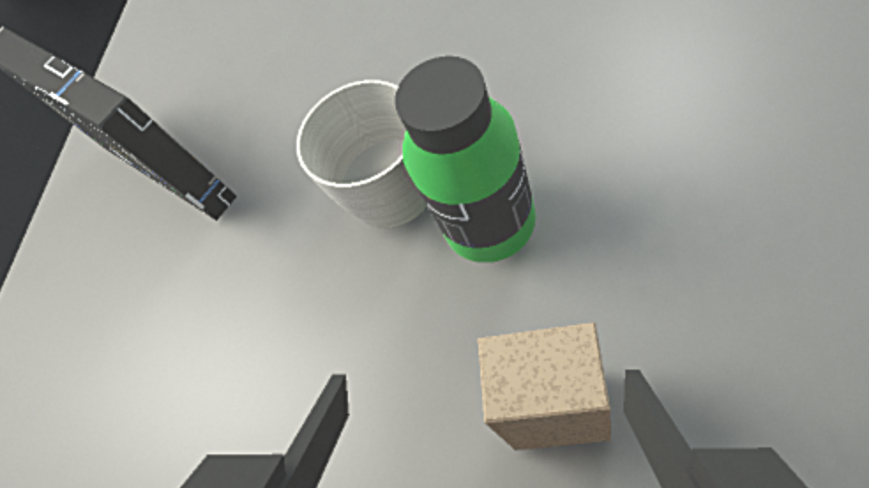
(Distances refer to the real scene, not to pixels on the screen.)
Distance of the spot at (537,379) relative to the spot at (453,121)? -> 8 cm
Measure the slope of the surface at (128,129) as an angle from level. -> 90 deg
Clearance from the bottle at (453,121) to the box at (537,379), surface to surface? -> 5 cm
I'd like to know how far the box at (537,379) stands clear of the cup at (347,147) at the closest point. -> 9 cm
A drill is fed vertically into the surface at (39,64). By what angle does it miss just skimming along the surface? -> 90 deg
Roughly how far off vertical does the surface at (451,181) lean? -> 25 deg
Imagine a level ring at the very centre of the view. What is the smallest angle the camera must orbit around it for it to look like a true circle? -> 31 deg
